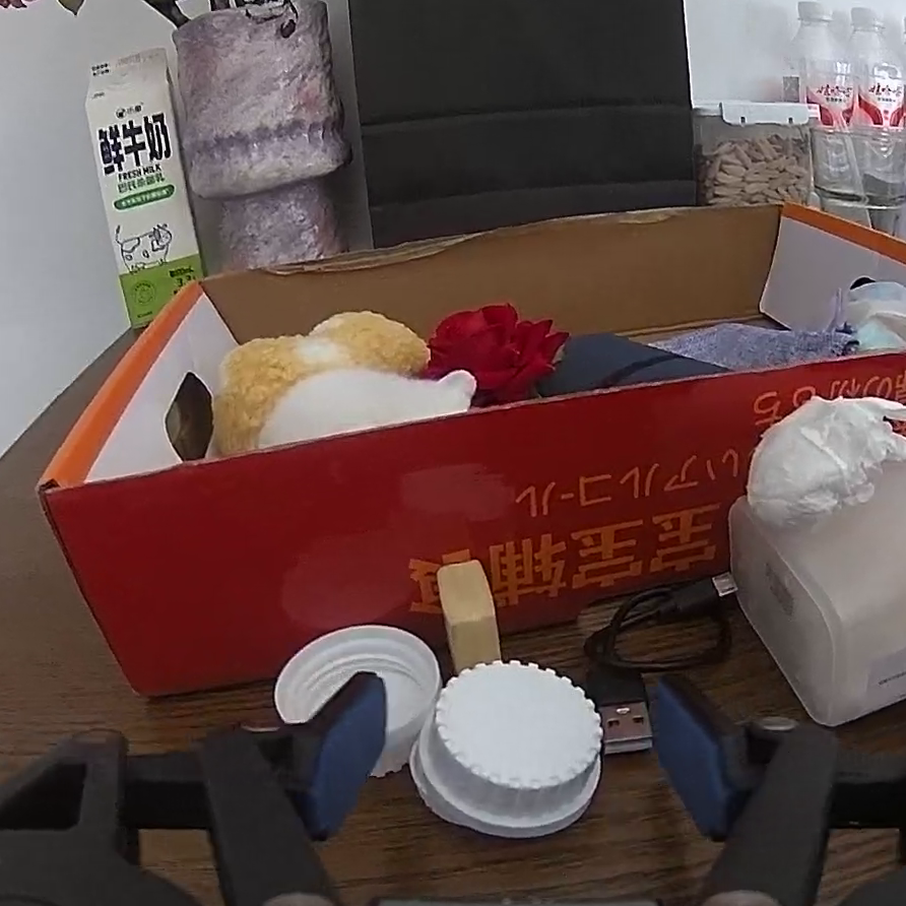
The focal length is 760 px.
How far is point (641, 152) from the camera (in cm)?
53.7
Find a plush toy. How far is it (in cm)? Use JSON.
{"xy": [316, 385], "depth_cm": 25.3}
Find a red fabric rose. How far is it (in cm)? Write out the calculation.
Pixel: (494, 349)
Edge pixels: (437, 327), (549, 378)
Size in the image = √((549 - 437)² + (378 - 327)²) = 123 px
Actual size ≈ 4.7 cm
Depth = focal length · actual size / size in the image = 760 · 4.7 / 123 = 29.0 cm
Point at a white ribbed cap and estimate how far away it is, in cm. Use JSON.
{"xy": [514, 746], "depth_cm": 15.3}
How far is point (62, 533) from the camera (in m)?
0.164
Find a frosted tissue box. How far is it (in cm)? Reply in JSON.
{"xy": [905, 578], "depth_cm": 15.7}
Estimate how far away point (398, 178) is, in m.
0.532
